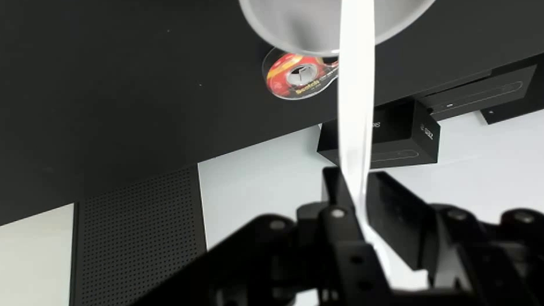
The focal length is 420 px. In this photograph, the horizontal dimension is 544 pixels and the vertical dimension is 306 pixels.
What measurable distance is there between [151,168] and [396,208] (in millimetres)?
409

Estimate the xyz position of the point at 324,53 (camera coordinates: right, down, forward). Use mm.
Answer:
(24, -45, 189)

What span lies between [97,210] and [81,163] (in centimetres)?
61.5

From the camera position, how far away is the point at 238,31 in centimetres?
34.5

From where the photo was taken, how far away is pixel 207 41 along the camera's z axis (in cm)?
34.9

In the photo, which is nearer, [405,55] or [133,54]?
[133,54]

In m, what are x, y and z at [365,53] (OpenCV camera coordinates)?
(0.035, -0.037, 0.157)

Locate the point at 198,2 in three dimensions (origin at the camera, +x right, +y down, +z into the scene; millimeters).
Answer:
(-54, -112, 314)

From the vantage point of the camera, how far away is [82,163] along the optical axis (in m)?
0.47

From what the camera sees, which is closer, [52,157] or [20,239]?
[52,157]

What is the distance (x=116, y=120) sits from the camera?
0.41m

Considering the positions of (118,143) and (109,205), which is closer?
(118,143)

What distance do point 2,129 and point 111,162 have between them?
4.38 inches

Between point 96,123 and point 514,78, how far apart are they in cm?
66.9

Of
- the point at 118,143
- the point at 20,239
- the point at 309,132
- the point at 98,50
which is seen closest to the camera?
the point at 98,50

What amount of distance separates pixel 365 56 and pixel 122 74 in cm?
26.5

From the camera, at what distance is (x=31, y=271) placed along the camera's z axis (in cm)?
101.0

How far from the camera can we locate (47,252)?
3.347 ft

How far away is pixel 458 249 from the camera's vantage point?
0.329ft

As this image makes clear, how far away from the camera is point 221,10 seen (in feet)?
1.06

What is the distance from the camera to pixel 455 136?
0.86m

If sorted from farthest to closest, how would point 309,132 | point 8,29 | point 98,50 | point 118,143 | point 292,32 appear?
point 309,132 → point 118,143 → point 98,50 → point 8,29 → point 292,32

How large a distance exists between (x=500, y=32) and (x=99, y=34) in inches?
14.29
